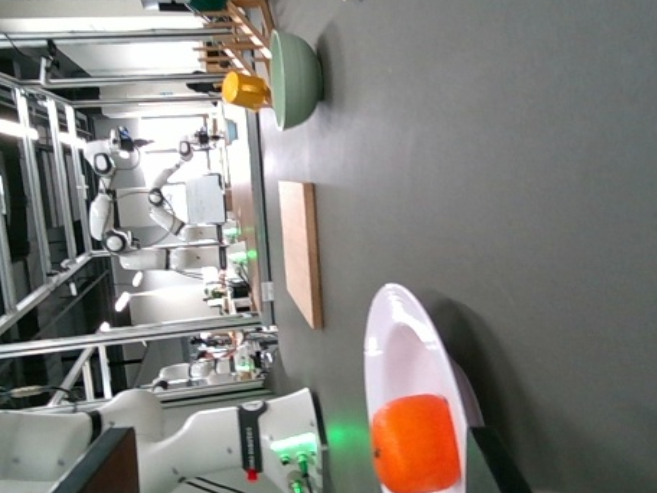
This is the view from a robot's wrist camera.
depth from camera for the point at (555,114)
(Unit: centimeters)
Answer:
25.5 centimeters.
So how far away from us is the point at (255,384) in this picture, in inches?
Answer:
66.9 inches.
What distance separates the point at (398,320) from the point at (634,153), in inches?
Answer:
9.4 inches.
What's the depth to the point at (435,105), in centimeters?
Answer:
38.7 centimeters.
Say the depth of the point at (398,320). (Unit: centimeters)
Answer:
42.0 centimeters.
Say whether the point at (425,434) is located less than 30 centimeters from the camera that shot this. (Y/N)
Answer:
N.
